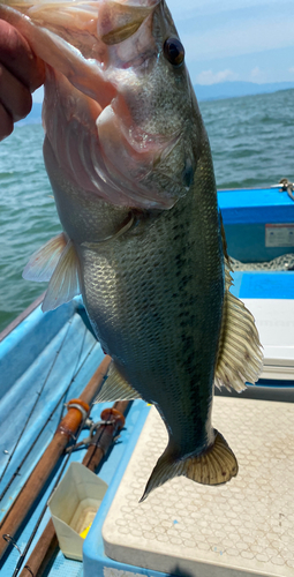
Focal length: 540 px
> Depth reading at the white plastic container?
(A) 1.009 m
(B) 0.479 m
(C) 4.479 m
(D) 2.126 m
(A) 1.009 m
